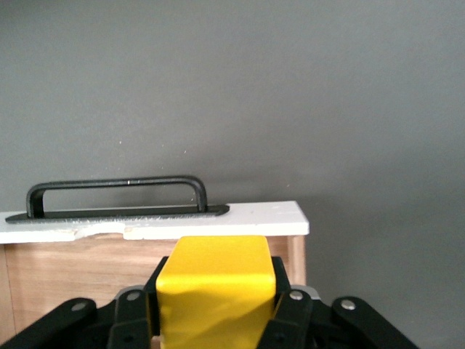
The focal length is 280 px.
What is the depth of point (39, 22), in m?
0.37
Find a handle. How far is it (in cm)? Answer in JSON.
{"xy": [34, 198], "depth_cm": 25.8}
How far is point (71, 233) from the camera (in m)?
0.22
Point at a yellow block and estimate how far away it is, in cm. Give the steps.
Pixel: (216, 281)
Endpoints: (157, 292), (275, 292)
Apparent span = 275 - 157 = 118 px
Actual span: about 4.8 cm
Depth = focal length * actual span / apparent span = 280 * 4.8 / 118 = 11.4 cm
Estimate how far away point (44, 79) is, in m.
0.38
